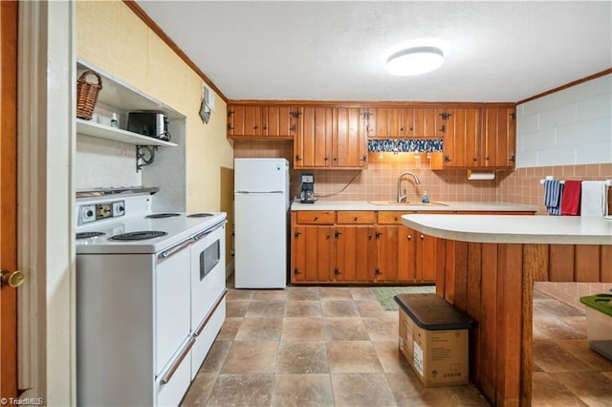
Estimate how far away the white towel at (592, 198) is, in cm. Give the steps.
Edge pixels: (594, 180), (594, 216)
True span ≈ 33.6 cm
Span in the image = 216 - 180 = 36 px
Focal length ≈ 300 px
Depth = focal length · true span / span in the image = 300 · 33.6 / 36 = 280.0 cm
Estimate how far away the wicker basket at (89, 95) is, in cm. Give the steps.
Edge pixels: (90, 69), (88, 120)
True span ≈ 24.6 cm
Span in the image = √((90 - 88)² + (120 - 69)²) = 51 px
Depth = focal length · true span / span in the image = 300 · 24.6 / 51 = 144.7 cm
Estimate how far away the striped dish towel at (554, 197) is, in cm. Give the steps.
Edge pixels: (553, 179), (551, 214)
True span ≈ 37.9 cm
Span in the image = √((553 - 551)² + (214 - 179)²) = 35 px
Depth = focal length · true span / span in the image = 300 · 37.9 / 35 = 324.9 cm
